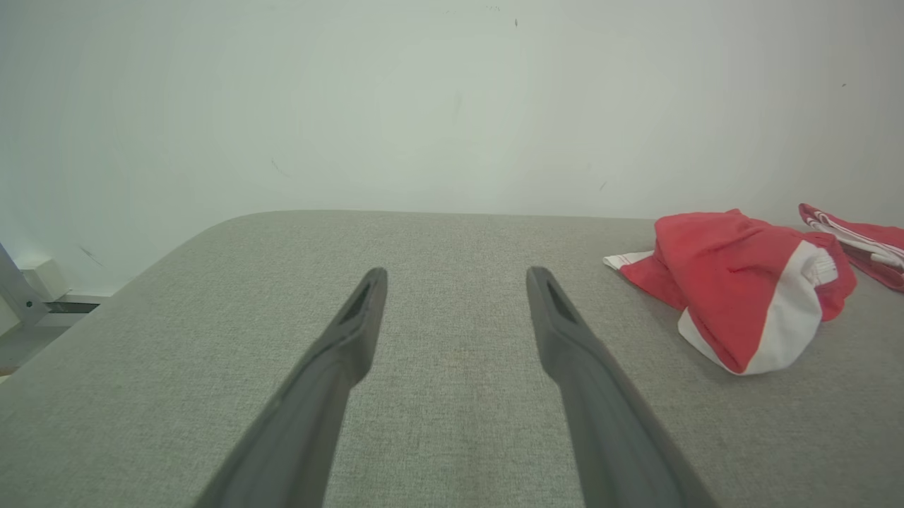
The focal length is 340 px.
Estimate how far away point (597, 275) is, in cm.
32.3
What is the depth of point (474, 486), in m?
0.18
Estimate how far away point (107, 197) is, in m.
0.62
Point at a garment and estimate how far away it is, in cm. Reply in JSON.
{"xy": [734, 282], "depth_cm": 22.3}
